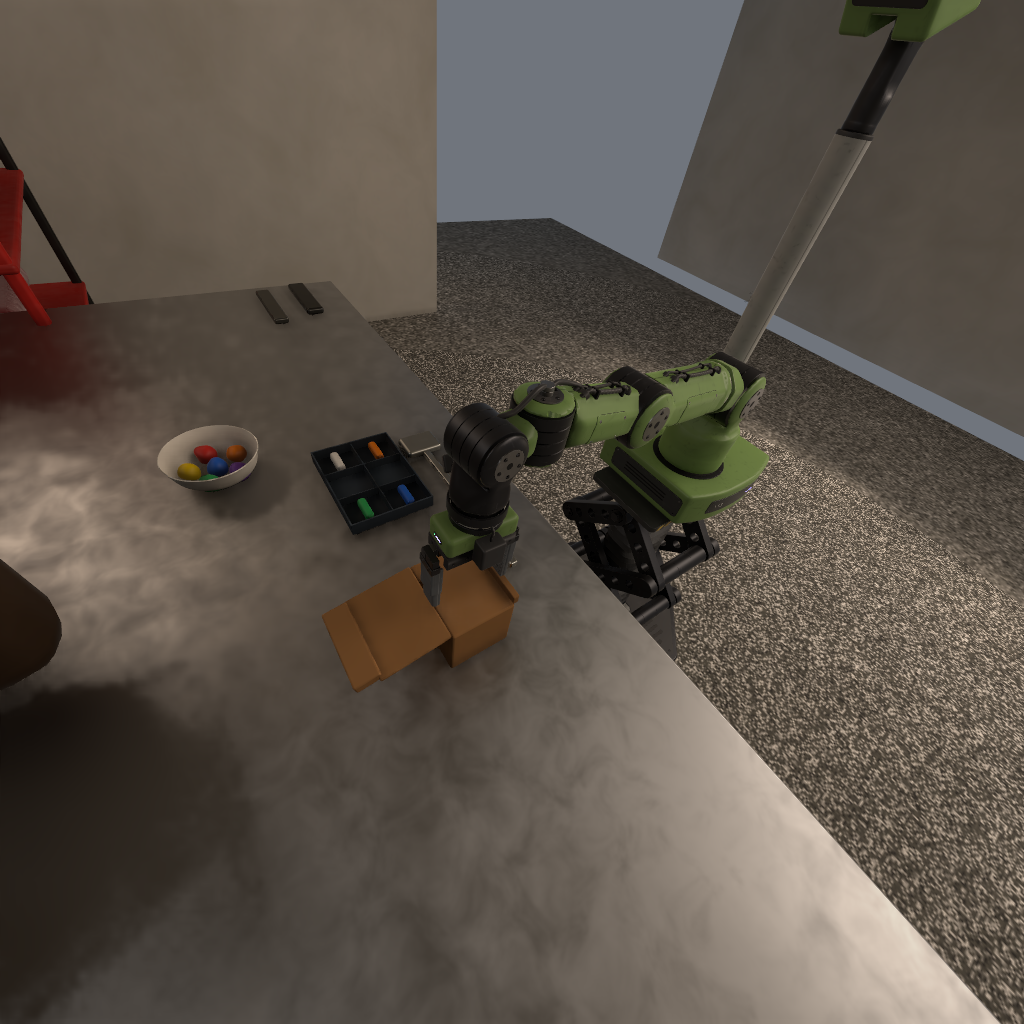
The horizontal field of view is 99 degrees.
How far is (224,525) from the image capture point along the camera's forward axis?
0.754m

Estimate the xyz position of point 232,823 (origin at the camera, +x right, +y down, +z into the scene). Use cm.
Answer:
(-31.4, 35.0, 48.6)

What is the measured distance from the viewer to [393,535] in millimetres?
786

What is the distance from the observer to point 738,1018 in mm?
434

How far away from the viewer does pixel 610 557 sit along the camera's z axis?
3.742ft

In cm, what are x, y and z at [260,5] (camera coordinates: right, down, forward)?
(-108.5, -218.4, 186.5)

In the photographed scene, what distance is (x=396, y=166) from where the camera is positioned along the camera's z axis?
2.530 m

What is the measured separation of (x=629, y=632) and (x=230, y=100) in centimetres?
287.7

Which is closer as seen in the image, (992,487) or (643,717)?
(643,717)

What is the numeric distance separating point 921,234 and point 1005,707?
341.6 cm

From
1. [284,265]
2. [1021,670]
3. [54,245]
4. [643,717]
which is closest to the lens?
[643,717]

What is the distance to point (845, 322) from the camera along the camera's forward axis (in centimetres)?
375.9

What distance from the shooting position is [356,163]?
7.922 ft

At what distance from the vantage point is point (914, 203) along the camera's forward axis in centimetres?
318.2

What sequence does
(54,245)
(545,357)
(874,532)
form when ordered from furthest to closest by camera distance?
(545,357) → (874,532) → (54,245)

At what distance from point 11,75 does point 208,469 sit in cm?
223.2

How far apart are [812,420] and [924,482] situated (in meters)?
0.703

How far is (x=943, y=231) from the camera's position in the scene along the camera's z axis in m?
3.113

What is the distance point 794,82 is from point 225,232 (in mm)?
4454

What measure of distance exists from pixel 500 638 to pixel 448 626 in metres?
0.122

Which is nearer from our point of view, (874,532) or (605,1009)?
(605,1009)

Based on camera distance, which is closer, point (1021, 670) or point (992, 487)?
point (1021, 670)

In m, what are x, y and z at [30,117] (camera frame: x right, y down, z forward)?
(-1.922, -1.575, 1.727)
